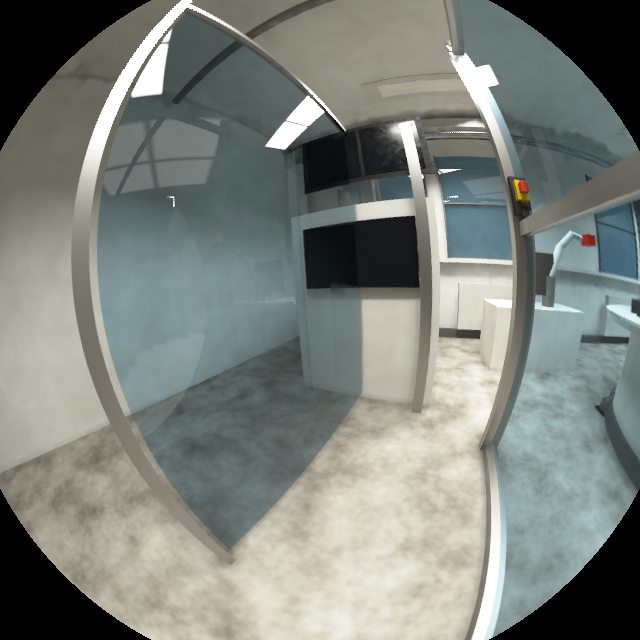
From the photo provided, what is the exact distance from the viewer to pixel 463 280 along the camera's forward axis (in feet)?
9.647

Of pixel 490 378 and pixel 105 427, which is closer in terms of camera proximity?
pixel 105 427

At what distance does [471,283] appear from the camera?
2720mm

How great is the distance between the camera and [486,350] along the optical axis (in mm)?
2081

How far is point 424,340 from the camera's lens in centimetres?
136.2

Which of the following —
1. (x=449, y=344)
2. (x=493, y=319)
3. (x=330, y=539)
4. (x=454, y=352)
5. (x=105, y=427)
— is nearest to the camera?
(x=330, y=539)

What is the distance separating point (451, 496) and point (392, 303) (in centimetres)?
132.2

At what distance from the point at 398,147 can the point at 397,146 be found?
0.012 metres

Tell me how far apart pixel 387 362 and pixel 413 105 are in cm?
350.1

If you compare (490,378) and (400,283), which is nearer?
(400,283)

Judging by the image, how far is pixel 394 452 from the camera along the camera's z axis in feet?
3.676

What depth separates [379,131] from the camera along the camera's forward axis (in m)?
1.173

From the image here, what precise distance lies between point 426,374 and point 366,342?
1.767ft

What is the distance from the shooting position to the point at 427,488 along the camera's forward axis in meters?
0.798

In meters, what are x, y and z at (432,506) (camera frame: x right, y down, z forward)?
(0.545, 0.903, 0.679)

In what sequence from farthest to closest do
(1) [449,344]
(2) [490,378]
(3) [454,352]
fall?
(1) [449,344] → (3) [454,352] → (2) [490,378]

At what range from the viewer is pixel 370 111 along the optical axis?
6.937ft

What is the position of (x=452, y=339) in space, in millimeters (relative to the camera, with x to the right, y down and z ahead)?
(2123, 312, 3043)

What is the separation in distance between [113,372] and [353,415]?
2.148 metres

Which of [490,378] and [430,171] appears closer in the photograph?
[430,171]

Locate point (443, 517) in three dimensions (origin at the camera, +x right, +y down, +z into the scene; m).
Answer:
(0.574, 0.919, 0.595)

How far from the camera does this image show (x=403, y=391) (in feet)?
5.337

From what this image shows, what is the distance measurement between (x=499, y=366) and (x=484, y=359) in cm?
32.1
